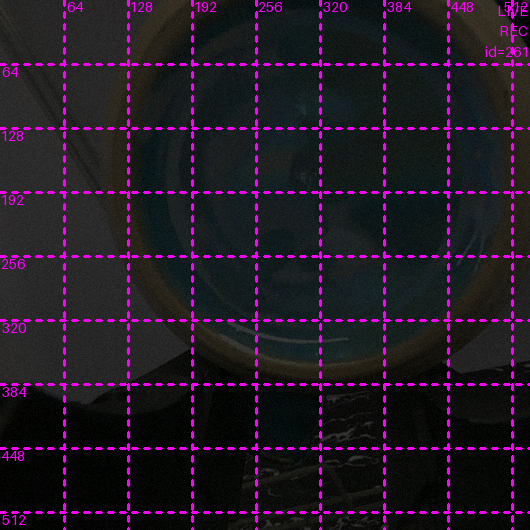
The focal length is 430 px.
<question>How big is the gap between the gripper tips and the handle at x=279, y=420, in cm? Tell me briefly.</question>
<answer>5.5 centimetres, roughly.</answer>
